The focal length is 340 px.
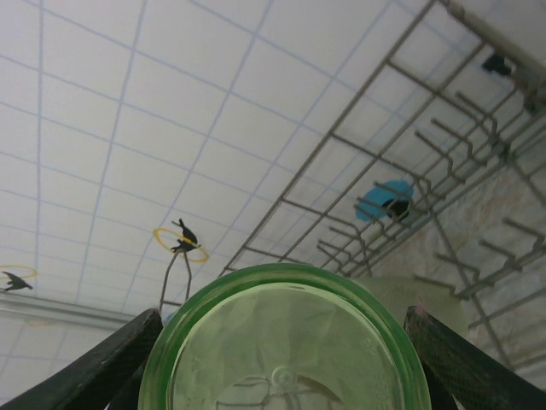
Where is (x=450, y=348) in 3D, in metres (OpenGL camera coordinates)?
(0.034, -0.028, -0.065)

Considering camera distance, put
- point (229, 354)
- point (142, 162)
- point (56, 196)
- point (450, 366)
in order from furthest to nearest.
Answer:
point (56, 196), point (142, 162), point (229, 354), point (450, 366)

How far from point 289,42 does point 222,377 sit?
28.5 cm

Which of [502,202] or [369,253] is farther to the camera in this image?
[369,253]

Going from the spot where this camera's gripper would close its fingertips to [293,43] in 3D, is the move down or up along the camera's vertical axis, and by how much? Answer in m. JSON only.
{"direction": "up", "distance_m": 0.179}

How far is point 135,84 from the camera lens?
326 millimetres

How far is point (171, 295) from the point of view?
0.67 meters

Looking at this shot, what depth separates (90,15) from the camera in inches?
10.96

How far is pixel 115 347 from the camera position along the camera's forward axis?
0.07 m

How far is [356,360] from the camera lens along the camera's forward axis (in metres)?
0.08

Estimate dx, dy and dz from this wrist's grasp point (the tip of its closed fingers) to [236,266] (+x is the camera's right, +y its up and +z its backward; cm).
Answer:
(-7.0, -7.0, -48.4)

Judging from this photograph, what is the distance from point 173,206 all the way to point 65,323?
443mm

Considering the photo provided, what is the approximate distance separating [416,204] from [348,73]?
203 millimetres

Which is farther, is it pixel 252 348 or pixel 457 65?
pixel 457 65

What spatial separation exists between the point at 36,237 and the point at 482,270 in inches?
23.95

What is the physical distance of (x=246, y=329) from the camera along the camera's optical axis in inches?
3.37

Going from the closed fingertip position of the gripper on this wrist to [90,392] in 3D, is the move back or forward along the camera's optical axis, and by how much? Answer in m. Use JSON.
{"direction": "back", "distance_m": 0.039}

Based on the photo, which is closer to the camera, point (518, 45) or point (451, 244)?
point (518, 45)

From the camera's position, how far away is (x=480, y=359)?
0.06 meters

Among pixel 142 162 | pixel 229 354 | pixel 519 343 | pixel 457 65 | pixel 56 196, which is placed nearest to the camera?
pixel 229 354

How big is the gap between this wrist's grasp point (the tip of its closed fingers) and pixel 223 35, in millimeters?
272

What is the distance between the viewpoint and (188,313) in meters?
0.09

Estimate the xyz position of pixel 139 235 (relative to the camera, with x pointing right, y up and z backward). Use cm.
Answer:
(-21.1, -4.6, -51.4)

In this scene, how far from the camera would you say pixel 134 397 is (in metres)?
0.06

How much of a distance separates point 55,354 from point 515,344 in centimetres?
76.2

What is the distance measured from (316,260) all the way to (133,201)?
0.981 feet

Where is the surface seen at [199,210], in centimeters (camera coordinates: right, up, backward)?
(-10.9, -0.7, -47.1)
